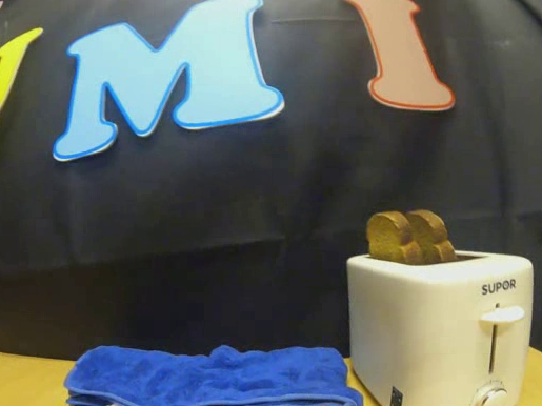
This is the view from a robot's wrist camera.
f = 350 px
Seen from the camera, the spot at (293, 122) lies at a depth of forty-five centimetres.
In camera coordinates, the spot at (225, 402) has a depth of twenty-five centimetres.
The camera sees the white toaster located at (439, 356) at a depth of twenty centimetres.
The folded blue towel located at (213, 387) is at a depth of twenty-nine centimetres.
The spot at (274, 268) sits forty-three centimetres from the camera.
